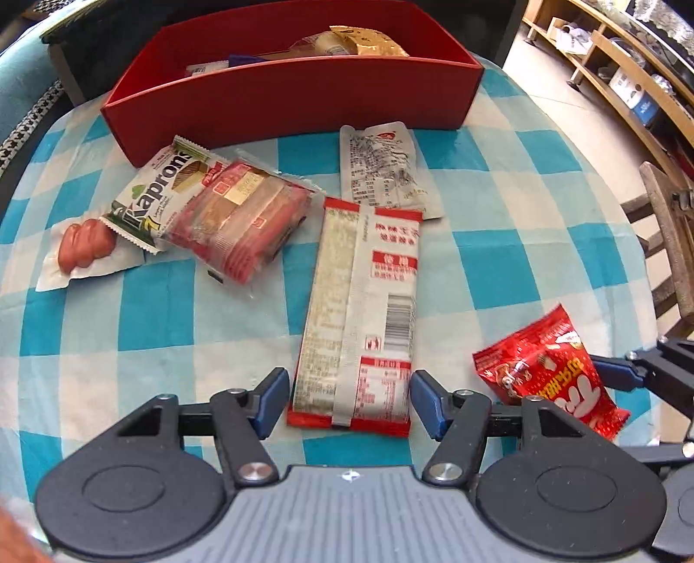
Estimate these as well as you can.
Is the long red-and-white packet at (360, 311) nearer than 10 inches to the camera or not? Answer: yes
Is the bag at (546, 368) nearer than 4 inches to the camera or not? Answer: no
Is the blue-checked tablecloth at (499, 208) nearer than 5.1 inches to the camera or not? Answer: no
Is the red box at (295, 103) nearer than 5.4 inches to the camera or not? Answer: no
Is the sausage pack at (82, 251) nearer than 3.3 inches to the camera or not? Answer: no
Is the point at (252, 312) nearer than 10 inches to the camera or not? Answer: yes
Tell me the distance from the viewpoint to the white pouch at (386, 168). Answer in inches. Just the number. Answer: 7.9
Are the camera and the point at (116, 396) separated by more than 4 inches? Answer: yes
